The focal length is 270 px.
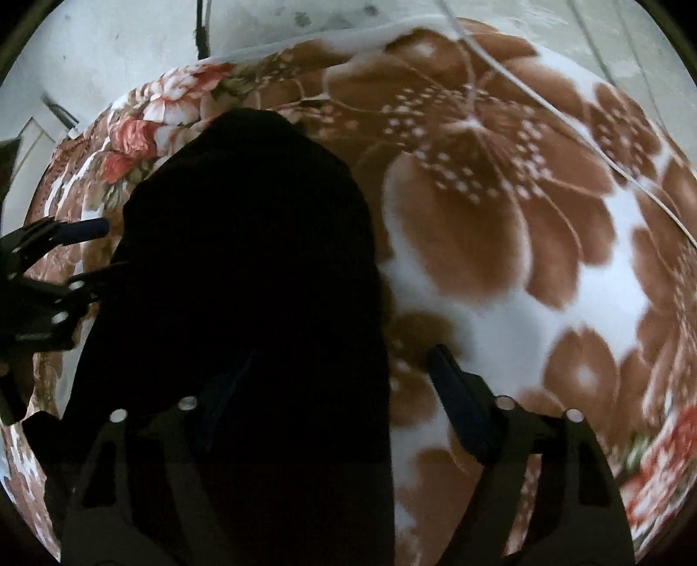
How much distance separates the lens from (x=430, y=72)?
136 mm

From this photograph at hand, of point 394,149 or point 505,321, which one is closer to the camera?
point 505,321

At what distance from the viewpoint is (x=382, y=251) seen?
0.412ft

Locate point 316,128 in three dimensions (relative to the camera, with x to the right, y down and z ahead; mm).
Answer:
(-21, -99, 152)

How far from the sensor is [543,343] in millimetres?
104

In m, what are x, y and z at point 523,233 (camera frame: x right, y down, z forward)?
(0.088, -0.024, 0.114)

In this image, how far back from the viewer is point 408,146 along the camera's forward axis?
0.134 metres

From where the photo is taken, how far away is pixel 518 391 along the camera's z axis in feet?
0.338

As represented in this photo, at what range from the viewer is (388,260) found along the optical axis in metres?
0.124

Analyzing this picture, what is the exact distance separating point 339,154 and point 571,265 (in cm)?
14.5

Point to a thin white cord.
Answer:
(566, 117)

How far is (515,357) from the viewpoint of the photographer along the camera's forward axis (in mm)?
106

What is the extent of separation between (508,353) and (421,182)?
0.095 m

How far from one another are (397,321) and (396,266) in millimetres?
25

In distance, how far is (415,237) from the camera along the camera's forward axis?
12.4 centimetres

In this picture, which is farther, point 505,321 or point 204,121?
point 204,121

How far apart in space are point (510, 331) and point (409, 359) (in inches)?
2.01

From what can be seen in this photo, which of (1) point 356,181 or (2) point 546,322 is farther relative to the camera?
(1) point 356,181
